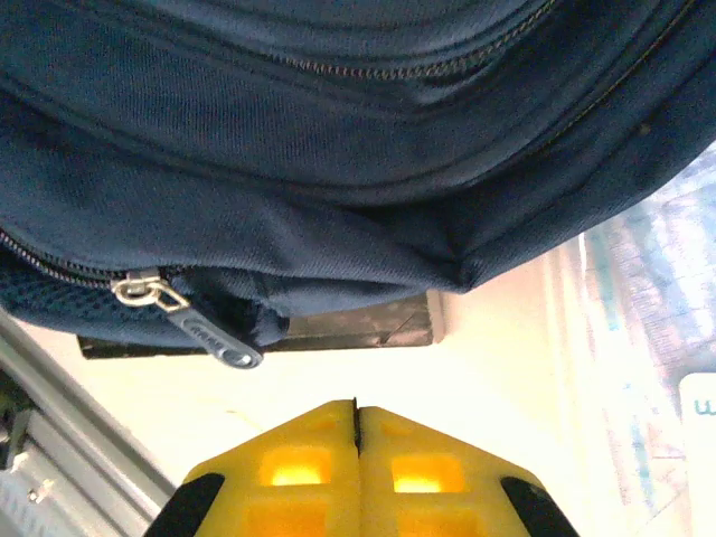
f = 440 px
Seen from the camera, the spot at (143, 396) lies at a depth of 25.2 centimeters.
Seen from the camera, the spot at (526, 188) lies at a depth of 12.4 centimeters.
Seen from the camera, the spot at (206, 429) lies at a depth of 23.4 centimeters.
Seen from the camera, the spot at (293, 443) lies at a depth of 7.2 centimeters.
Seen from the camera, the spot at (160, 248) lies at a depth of 10.6 centimeters.
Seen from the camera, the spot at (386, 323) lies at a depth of 16.4 centimeters.
